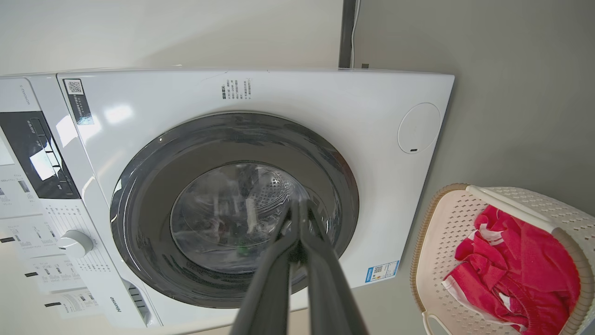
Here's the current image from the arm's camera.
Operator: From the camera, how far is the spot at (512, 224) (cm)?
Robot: roughly 33 cm
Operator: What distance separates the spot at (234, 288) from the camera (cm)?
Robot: roughly 54 cm
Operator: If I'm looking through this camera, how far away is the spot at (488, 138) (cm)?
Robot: roughly 40 cm
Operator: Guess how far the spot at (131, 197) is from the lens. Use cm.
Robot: roughly 36 cm
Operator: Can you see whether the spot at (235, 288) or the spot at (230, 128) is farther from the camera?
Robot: the spot at (235, 288)
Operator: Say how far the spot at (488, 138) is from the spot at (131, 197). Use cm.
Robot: roughly 62 cm
